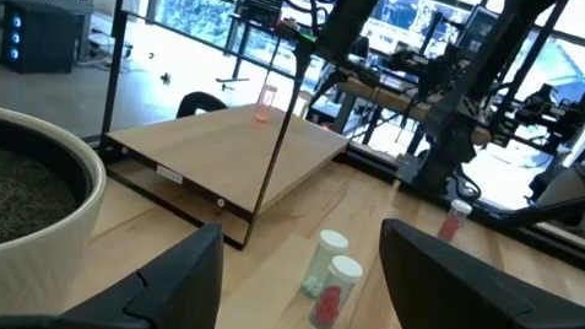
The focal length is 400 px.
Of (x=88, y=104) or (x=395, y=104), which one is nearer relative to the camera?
(x=395, y=104)

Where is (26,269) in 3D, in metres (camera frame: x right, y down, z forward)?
(-0.091, 0.036, 0.128)

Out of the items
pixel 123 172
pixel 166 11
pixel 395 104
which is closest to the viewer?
pixel 123 172

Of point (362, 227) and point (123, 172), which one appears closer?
point (123, 172)

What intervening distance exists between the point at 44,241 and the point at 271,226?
34.5 centimetres

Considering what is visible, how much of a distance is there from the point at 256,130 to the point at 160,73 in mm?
3394

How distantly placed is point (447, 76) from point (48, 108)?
2.335 metres

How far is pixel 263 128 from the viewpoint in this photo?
647 millimetres

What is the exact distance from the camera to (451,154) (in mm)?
704

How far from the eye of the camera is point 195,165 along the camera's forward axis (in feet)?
1.440

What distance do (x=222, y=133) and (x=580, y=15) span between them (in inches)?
178.32

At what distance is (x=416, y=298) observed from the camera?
0.283 ft

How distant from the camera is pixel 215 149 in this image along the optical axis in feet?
1.638

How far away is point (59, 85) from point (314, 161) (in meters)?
2.826

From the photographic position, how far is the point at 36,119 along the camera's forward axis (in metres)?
0.203

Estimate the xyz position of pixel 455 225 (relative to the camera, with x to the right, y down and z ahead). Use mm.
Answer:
(231, 87, 581)

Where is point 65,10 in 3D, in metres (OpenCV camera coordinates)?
(-1.712, -1.162, 2.875)

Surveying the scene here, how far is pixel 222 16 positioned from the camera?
4134 millimetres

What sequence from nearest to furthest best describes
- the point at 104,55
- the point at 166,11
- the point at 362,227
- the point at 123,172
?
1. the point at 123,172
2. the point at 362,227
3. the point at 104,55
4. the point at 166,11

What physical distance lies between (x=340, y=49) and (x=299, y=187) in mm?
217

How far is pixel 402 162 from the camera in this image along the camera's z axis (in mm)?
793

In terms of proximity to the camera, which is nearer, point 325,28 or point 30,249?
point 30,249

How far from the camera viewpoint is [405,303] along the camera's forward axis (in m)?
0.092
